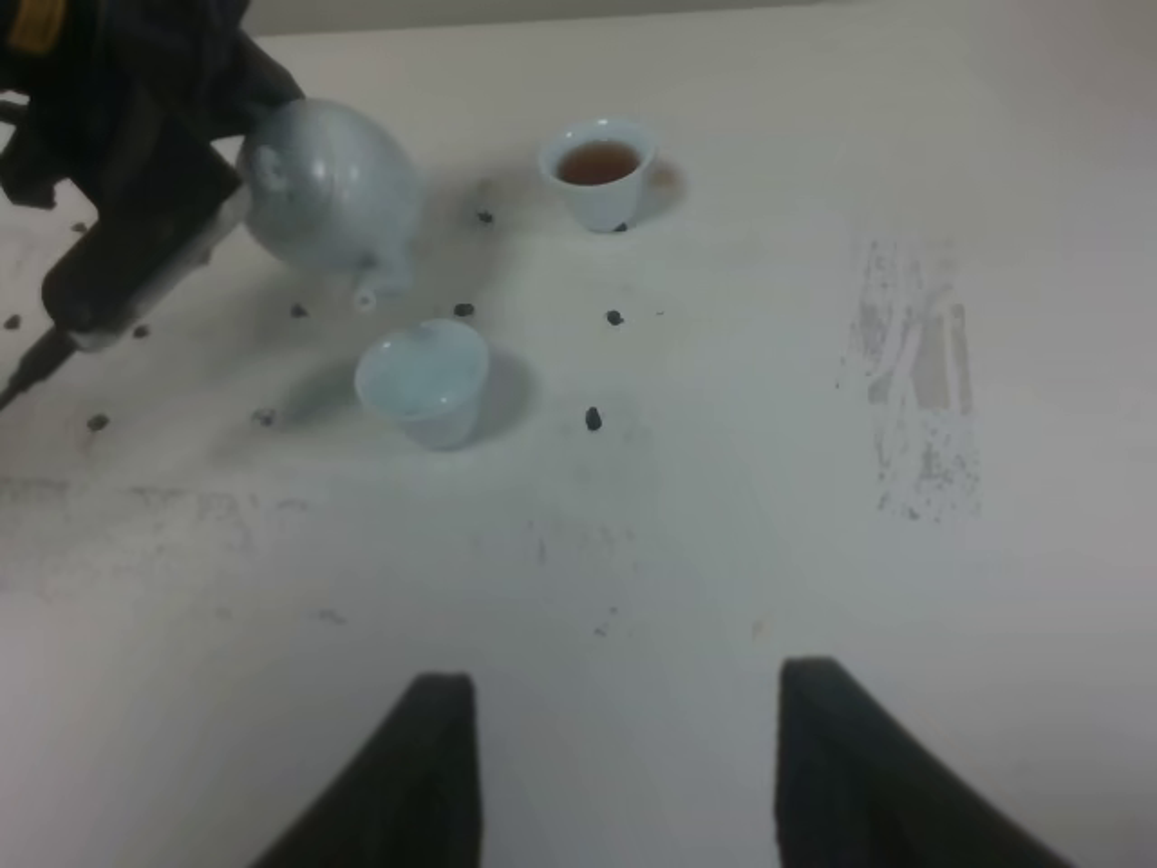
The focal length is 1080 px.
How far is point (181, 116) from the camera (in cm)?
36.5
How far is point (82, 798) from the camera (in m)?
0.404
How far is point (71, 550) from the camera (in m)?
0.485
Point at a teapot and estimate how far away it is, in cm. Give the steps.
Pixel: (335, 179)
Edges: (301, 268), (365, 117)
Size in the image = sqrt((365 - 301)**2 + (268 - 117)**2) = 164 px
Real size ~ 6.4 cm
Distance from the camera = focal length * real size / size in the image = 1080 * 6.4 / 164 = 42.1 cm
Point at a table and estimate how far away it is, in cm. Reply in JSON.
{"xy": [724, 507], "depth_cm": 44.7}
